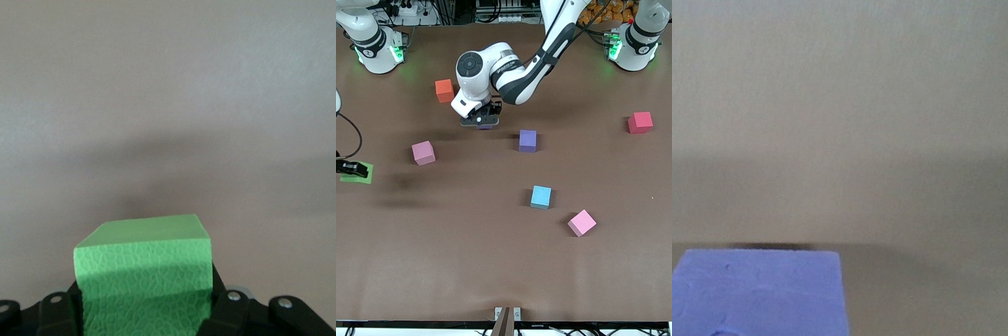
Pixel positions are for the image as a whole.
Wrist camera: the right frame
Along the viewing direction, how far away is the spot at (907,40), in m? Roughly 0.186 metres
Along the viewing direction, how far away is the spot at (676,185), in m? Roughly 0.186 metres
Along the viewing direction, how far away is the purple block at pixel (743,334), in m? Roughly 0.115 metres
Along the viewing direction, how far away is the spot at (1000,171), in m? Roughly 0.200 metres
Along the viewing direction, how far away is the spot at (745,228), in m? Roughly 0.192 metres
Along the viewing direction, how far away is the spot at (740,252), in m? Roughly 0.164 metres
